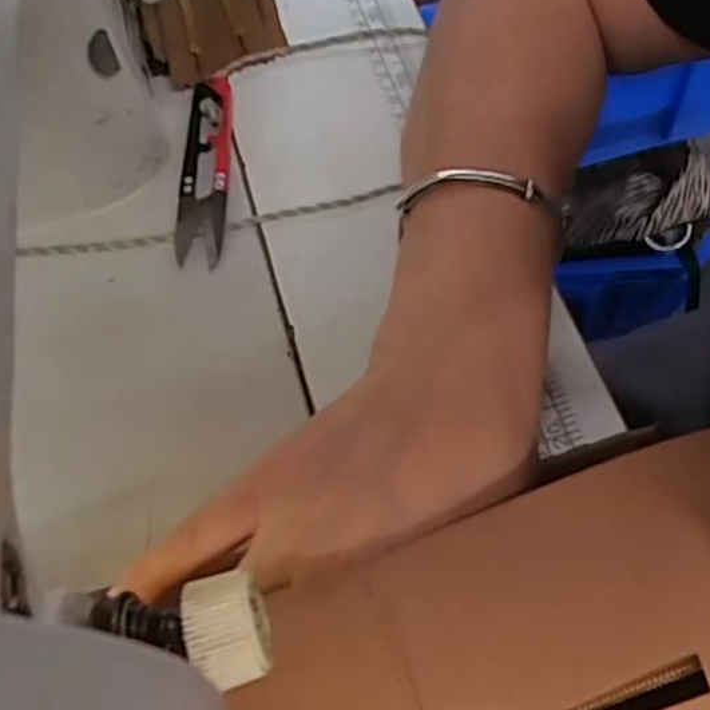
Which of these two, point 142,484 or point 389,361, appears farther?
point 142,484

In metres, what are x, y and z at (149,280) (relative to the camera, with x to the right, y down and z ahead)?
(-0.086, -0.032, 0.343)

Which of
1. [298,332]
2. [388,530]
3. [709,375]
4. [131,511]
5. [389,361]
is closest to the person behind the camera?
[388,530]

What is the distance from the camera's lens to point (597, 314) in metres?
0.884

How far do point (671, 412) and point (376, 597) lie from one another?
286 mm

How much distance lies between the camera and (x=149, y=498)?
0.956 ft

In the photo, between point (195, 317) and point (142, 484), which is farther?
point (195, 317)

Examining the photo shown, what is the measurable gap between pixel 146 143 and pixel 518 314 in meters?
0.194

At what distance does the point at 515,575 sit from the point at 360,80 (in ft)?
0.868

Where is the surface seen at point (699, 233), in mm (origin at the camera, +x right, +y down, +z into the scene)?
(362, -128, 781)

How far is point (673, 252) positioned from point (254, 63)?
560mm

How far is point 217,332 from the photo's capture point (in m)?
0.327

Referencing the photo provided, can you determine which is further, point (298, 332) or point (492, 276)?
point (298, 332)

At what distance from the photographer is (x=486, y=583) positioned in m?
0.223

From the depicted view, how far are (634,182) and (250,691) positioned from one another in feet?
2.349

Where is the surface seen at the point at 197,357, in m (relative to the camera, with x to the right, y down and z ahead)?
(-0.062, 0.001, 0.322)

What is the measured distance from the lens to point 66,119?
1.071ft

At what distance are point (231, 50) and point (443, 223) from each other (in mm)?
189

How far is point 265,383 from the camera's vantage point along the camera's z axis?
0.314m

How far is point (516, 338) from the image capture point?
247 mm

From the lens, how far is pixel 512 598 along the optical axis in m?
0.224

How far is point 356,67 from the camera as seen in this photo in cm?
39.5

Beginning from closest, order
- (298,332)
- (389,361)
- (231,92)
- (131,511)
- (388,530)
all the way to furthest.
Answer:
(388,530), (389,361), (131,511), (298,332), (231,92)
